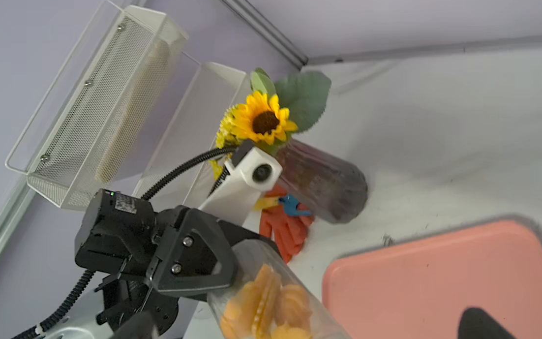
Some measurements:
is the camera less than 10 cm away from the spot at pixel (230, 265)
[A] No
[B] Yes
A
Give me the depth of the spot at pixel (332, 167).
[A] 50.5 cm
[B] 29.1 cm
A
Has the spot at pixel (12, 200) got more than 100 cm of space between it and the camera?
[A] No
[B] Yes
A
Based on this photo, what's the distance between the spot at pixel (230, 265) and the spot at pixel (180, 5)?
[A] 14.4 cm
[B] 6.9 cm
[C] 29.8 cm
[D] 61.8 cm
D
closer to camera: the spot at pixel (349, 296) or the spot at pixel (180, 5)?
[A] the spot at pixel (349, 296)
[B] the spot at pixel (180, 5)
A
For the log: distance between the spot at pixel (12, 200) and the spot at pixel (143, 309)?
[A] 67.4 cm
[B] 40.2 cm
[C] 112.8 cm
B
